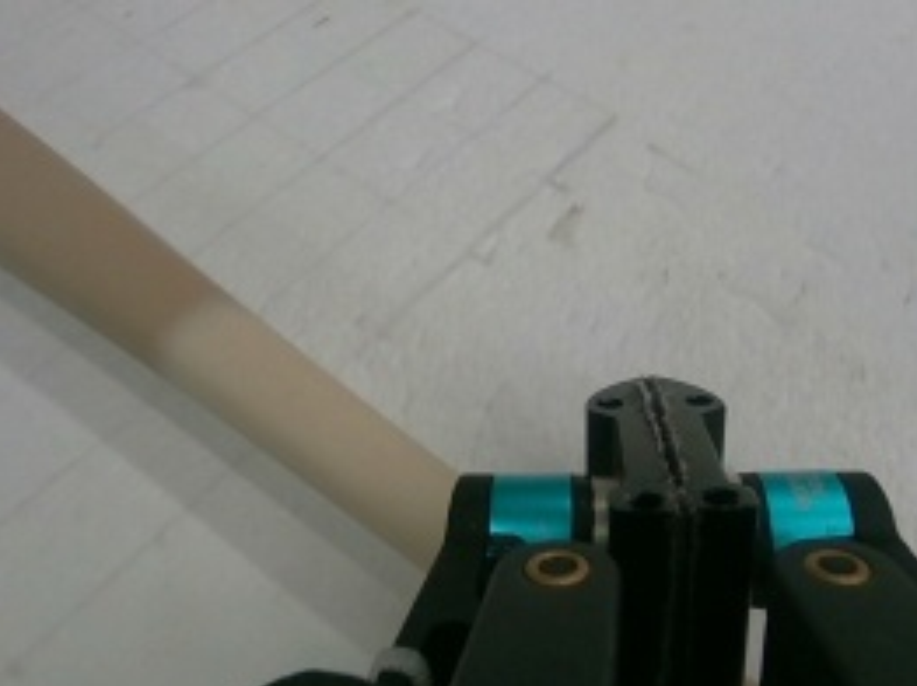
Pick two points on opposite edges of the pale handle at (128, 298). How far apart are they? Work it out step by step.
True span ≈ 1.8 cm
Edge pixels: (106, 330), (165, 247)
Span in the image = √((165 - 106)² + (330 - 247)²) = 102 px
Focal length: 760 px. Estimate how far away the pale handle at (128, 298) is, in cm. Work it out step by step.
Depth = focal length · true span / span in the image = 760 · 1.8 / 102 = 13.4 cm
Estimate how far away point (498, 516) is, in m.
0.08
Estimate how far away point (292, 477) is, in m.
0.12
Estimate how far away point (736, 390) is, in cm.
12.8
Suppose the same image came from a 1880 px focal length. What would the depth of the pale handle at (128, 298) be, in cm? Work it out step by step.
Depth = focal length · true span / span in the image = 1880 · 1.8 / 102 = 33.2 cm
